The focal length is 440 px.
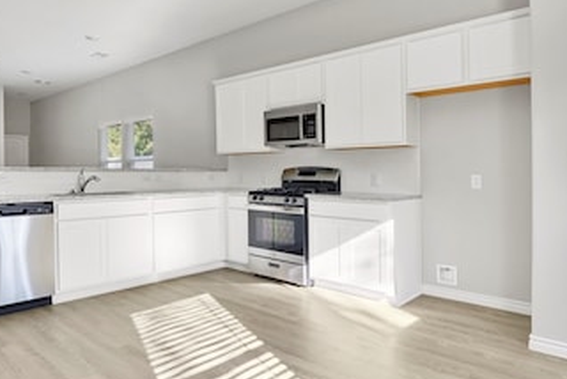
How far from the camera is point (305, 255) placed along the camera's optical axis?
424cm

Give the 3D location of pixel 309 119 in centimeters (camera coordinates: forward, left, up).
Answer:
(438, -23, 70)

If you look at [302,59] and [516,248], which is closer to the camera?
[516,248]

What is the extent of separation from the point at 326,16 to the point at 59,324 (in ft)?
12.8

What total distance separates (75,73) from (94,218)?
5.29 meters

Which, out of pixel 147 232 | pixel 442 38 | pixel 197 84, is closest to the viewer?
pixel 442 38

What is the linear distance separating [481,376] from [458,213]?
1.64 m

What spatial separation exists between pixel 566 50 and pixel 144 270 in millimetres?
3802

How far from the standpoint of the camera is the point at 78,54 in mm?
6719

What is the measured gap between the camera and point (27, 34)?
5744mm

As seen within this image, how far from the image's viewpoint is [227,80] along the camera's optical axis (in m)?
5.21

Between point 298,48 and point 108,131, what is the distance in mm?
5100

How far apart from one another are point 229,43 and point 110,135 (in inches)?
156

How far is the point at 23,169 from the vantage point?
13.6ft

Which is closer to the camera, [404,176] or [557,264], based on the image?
[557,264]

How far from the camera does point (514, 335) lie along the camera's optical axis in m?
3.10

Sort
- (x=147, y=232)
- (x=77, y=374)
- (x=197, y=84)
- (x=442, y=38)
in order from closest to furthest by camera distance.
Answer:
(x=77, y=374) → (x=442, y=38) → (x=147, y=232) → (x=197, y=84)

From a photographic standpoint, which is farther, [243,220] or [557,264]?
[243,220]

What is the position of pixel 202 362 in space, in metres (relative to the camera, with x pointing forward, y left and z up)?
(2.60, 0.49, -1.03)

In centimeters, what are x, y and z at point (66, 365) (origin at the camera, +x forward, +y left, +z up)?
(252, 129, -104)

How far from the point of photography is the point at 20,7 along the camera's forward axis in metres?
4.78

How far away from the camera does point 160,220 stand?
14.5 feet

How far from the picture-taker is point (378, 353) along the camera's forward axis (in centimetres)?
278
